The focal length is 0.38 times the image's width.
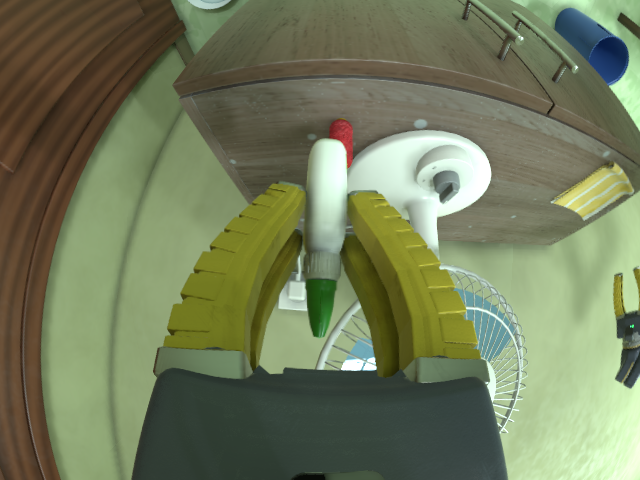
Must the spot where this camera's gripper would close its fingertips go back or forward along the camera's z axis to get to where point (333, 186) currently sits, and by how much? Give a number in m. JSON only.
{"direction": "back", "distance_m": 0.020}

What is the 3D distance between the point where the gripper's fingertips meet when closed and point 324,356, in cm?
12.6

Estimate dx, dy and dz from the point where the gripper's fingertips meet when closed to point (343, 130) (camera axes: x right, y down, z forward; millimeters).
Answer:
(20, -95, 73)

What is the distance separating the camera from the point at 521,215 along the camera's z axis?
0.37 meters

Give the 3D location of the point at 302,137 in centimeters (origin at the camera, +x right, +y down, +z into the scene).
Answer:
(-2.0, -11.7, 26.4)

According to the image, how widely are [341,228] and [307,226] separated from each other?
0.02 metres

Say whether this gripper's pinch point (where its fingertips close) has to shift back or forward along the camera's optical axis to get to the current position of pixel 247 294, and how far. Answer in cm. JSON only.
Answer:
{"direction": "back", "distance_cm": 7.3}

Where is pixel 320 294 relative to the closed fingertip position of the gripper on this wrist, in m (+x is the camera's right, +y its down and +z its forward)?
(-0.002, 0.039, -0.022)

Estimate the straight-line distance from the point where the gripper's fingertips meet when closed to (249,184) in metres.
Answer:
0.26

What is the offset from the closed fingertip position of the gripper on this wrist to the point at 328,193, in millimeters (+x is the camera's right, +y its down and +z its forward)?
(2, -13, -22)

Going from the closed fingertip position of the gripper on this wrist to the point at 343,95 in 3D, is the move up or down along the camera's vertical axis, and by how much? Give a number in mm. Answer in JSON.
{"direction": "up", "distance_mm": 125}

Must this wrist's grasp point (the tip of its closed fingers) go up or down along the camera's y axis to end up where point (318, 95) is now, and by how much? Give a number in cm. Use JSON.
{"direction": "up", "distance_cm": 12.6}

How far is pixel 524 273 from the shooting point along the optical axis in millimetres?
494

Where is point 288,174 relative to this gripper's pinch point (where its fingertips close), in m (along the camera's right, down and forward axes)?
(-0.047, -0.082, 0.192)

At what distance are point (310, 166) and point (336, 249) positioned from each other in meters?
0.05

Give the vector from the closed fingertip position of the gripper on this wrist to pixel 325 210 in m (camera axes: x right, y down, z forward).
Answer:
(0.000, -0.004, -0.024)

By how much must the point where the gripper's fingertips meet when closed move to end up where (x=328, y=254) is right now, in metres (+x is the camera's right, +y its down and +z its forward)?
(0.002, 0.018, -0.017)

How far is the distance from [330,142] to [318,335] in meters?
0.11

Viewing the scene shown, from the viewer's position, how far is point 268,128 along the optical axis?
0.25m

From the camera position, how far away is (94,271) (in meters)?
0.48
